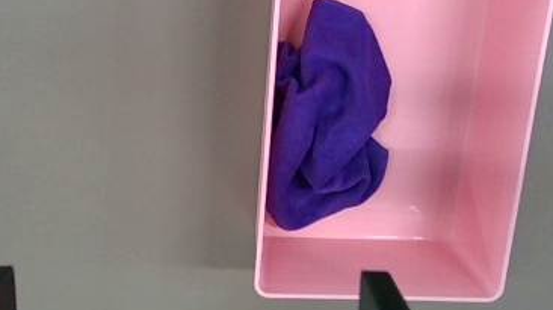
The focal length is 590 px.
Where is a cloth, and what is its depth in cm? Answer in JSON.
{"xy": [331, 112], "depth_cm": 57.4}
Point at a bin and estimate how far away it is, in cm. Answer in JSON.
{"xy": [523, 135], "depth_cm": 52.6}
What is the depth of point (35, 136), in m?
0.60
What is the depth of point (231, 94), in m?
0.60
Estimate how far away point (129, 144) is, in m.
0.61
